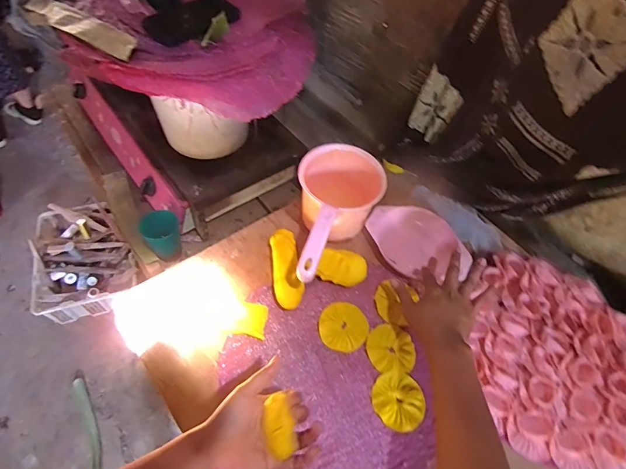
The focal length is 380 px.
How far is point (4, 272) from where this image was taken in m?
1.660

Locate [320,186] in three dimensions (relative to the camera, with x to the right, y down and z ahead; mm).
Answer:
(13, -84, 661)

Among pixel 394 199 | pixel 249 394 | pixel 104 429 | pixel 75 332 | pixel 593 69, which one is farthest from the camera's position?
pixel 75 332

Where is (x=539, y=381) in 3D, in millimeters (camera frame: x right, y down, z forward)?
(342, 223, 569)

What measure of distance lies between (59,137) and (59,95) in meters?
1.274

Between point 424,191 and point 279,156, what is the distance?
34.1cm

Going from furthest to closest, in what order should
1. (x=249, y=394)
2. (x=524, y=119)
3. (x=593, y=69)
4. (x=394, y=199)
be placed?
(x=394, y=199)
(x=524, y=119)
(x=593, y=69)
(x=249, y=394)

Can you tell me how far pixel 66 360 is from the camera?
4.805 ft

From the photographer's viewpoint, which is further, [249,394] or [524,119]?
[524,119]

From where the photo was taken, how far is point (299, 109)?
1.262m

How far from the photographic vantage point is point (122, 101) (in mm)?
986

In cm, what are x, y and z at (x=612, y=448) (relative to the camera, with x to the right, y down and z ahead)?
(41.9, 30.1, 52.7)

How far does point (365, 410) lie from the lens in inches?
21.19

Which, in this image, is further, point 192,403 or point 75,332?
point 75,332

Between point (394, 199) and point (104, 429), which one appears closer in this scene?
point (394, 199)

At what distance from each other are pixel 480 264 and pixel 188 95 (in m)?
0.522

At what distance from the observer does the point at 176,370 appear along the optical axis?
0.537 m

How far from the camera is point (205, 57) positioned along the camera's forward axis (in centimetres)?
61.2

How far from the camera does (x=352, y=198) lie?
0.679 meters

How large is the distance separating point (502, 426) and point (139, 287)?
0.588 metres

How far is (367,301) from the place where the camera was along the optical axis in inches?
24.75

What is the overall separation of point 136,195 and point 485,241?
809 millimetres

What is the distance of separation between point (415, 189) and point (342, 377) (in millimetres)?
412
